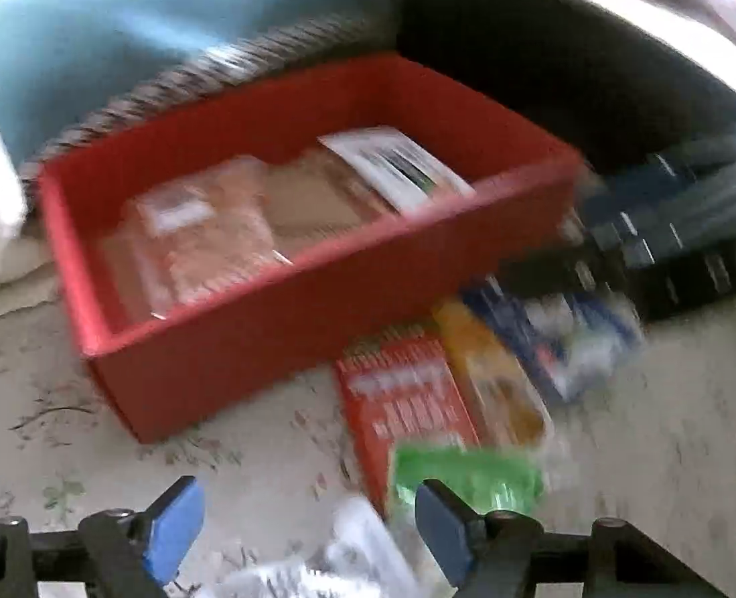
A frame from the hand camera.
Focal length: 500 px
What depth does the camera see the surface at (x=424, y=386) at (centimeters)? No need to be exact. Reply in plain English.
About 24 centimetres.
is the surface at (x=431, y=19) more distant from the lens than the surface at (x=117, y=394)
yes
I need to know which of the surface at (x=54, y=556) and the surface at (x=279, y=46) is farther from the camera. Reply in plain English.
The surface at (x=279, y=46) is farther.
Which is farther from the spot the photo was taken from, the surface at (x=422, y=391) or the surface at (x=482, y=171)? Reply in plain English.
The surface at (x=482, y=171) is the farther one.
